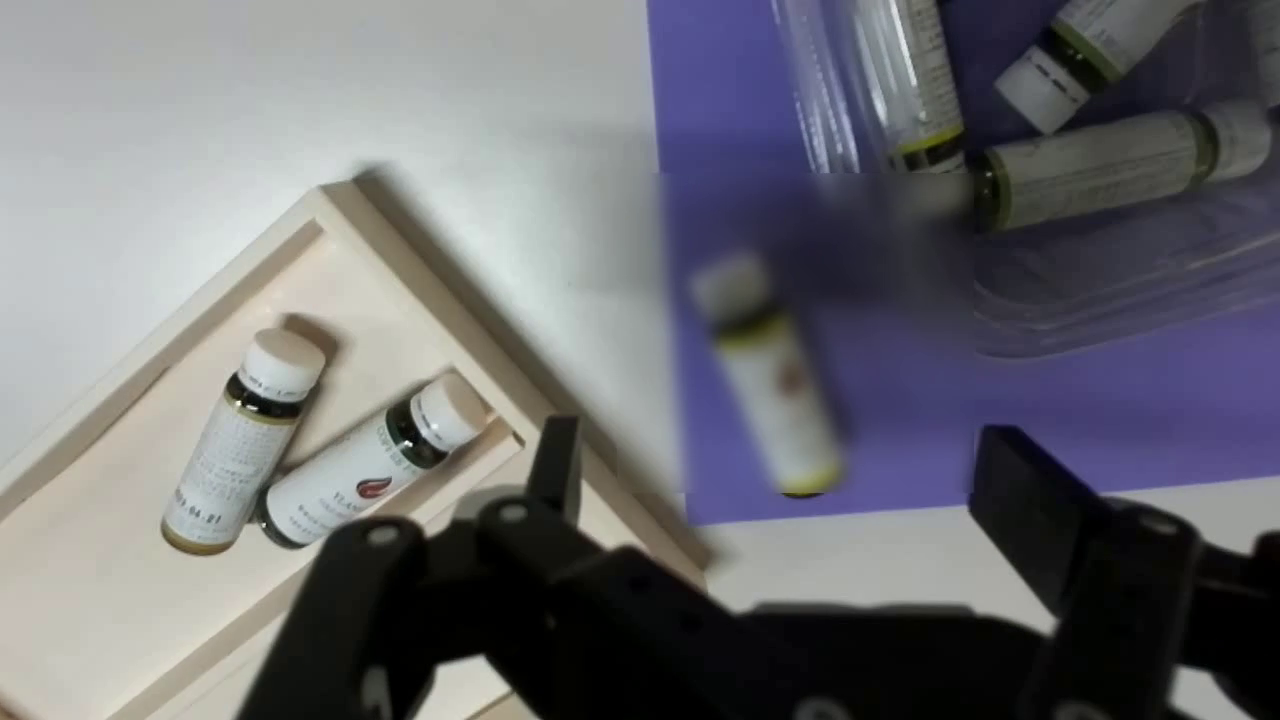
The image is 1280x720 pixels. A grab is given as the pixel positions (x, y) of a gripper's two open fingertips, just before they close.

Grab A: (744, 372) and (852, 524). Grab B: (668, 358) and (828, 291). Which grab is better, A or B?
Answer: B

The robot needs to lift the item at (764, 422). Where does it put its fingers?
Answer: [[703, 400], [834, 343]]

